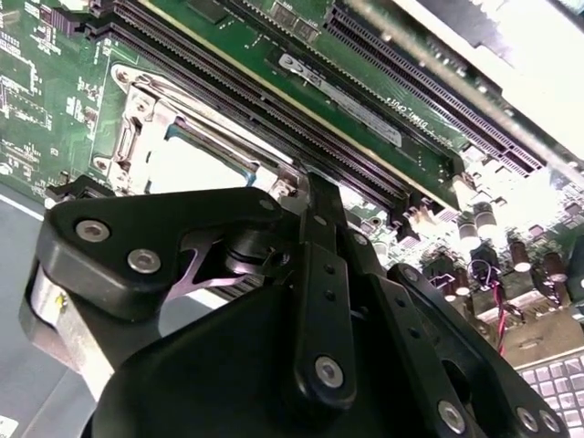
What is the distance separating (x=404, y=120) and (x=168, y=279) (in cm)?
10.4

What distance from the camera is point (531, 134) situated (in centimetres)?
12.6

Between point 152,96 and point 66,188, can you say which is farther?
point 66,188

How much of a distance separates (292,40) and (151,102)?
65mm

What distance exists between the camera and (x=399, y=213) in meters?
0.152

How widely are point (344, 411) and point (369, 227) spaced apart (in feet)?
0.397

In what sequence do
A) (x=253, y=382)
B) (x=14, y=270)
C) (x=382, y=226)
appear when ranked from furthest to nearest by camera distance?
(x=14, y=270), (x=382, y=226), (x=253, y=382)

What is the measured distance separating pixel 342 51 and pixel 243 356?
10.3 centimetres

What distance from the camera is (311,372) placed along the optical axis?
62mm

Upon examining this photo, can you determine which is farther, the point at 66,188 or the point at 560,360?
the point at 66,188

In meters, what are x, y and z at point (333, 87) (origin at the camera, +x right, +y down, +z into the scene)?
(0.014, -0.043, 0.120)

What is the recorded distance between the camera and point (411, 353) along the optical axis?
0.077 meters

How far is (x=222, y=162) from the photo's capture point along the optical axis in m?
0.159

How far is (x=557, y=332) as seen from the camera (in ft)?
0.508

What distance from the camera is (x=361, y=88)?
5.14 inches

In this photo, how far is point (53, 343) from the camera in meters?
0.082

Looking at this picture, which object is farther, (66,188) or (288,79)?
(66,188)

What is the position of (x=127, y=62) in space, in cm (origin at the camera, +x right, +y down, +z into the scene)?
(-6.6, -6.2, 14.4)

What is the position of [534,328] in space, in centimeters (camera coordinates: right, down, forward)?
(11.2, 5.2, 16.5)

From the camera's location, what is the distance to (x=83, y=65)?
0.490 ft

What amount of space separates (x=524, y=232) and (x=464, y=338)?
8.2 cm

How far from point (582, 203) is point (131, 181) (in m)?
0.199

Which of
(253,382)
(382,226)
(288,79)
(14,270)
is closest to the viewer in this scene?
(253,382)
